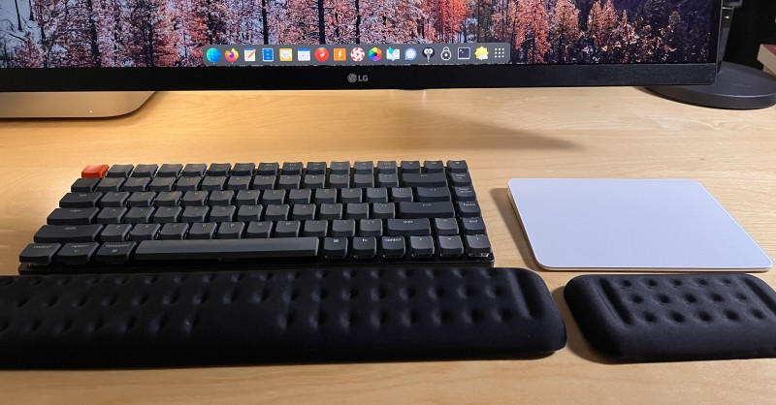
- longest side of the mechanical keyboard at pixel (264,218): 29.3 centimetres
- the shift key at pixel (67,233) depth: 63.6 centimetres
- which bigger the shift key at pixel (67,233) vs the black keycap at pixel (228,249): The black keycap
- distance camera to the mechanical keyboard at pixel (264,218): 65.7 centimetres
